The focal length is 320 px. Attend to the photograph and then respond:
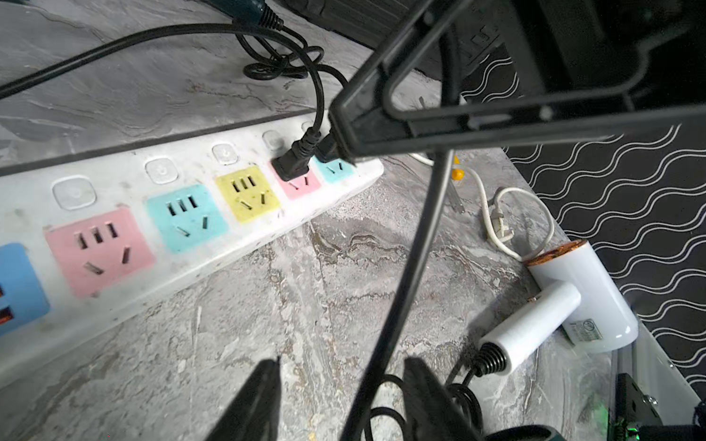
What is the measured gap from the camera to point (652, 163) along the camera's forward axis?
1.728 feet

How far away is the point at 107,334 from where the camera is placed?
0.531 feet

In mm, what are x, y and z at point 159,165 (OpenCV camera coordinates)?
(-115, -31, 182)

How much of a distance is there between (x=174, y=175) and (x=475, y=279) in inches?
12.41

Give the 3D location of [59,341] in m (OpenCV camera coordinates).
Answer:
(-0.120, 0.046, 0.129)

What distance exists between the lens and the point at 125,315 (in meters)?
0.155

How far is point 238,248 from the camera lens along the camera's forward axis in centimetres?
19.1

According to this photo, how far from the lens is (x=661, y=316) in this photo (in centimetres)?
58.9

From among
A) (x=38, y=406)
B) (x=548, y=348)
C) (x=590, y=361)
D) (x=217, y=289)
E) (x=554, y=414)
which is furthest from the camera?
(x=590, y=361)

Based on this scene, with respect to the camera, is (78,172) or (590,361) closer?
(78,172)

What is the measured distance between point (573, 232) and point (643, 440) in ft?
1.112

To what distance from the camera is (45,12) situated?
8.23 inches

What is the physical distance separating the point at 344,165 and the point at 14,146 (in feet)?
0.689

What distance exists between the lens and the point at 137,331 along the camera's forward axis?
0.169 metres

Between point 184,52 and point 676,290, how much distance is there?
0.798m

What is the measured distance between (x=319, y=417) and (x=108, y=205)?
16.7cm

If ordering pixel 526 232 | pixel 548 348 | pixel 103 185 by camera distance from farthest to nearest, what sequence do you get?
pixel 526 232
pixel 548 348
pixel 103 185

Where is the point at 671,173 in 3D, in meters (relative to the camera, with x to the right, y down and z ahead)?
(0.510, -0.071, 0.518)

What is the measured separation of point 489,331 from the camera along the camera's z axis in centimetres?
34.1

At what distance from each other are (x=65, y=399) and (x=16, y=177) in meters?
0.099

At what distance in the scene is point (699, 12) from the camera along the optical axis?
76 mm

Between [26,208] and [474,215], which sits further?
[474,215]

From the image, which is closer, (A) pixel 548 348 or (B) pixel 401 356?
(B) pixel 401 356
